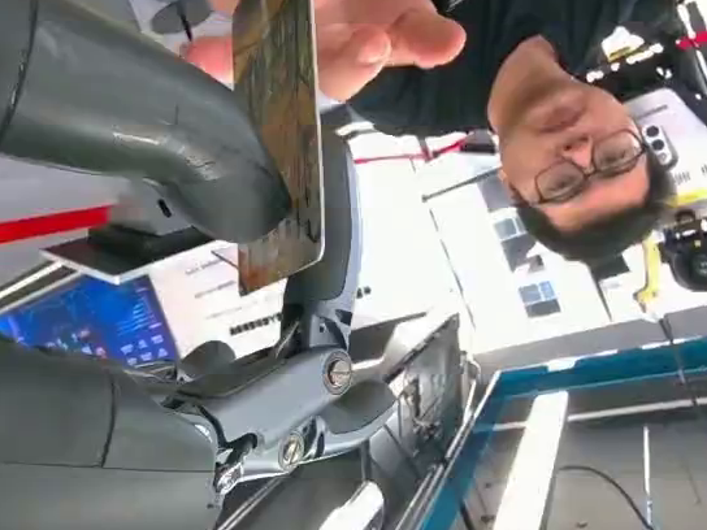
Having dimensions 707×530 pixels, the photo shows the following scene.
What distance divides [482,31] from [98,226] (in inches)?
37.26

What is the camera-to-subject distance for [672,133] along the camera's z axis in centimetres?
158.5

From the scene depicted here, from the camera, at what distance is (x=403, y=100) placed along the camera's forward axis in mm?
839

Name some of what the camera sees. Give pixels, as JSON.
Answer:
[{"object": "card", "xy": [278, 108]}]

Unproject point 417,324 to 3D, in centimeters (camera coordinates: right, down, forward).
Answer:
(58.6, 56.0, 548.5)

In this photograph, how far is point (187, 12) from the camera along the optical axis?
2335 mm

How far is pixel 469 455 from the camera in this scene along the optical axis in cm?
323.7

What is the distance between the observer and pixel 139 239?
3.917ft

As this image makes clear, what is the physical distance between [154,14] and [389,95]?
1.827 m

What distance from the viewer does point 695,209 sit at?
167.3cm

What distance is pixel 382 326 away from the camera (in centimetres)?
570.4

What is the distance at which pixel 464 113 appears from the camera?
872mm

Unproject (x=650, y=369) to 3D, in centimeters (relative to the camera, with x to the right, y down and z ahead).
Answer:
(184.5, 65.7, 381.0)

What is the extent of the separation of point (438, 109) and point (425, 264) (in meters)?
4.827
